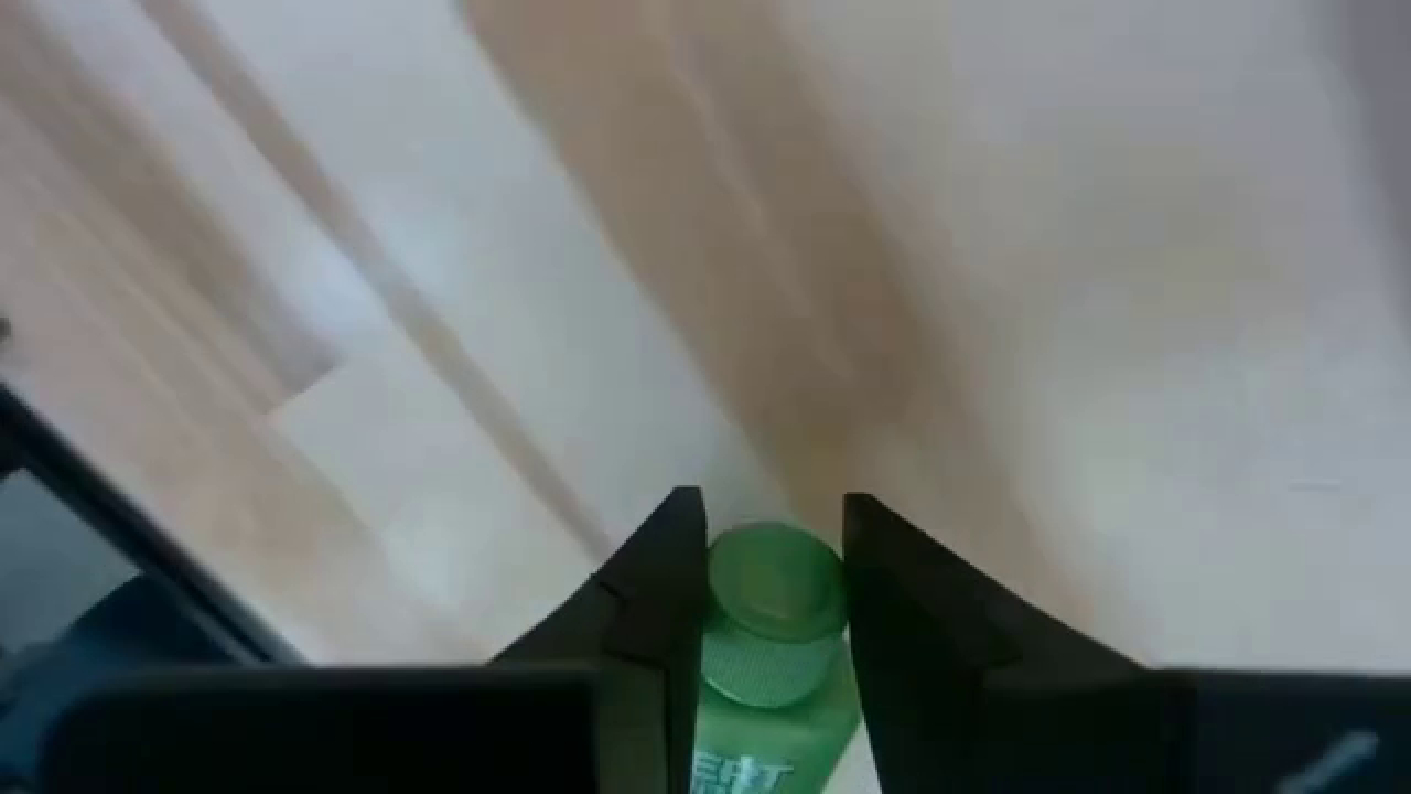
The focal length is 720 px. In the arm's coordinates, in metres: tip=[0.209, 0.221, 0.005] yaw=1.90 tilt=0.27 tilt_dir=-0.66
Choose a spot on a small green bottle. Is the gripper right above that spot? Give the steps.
Small green bottle: at (770, 640)
Going straight down, the gripper lands at: (778, 521)
Error right in the picture ~ 0.003 m
Error up in the picture ~ -0.002 m
Picture right, in the arm's axes = (cos(yaw), sin(yaw)) = (cos(1.90), sin(1.90)) = (-0.323, 0.946)
Picture up, in the arm's axes = (-sin(yaw), cos(yaw)) = (-0.946, -0.323)
Move = error right * picture right + error up * picture up = 0.003 * (-0.323, 0.946) + (-0.002) * (-0.946, -0.323) = (0.001, 0.003) m
Goal = tip + move = (0.209, 0.221) + (0.001, 0.003) = (0.210, 0.224) m
Length of the move = sqrt(0.001**2 + 0.003**2) = 0.003 m
Lined up (within 0.02 m)? 0.003 < 0.02, so yes
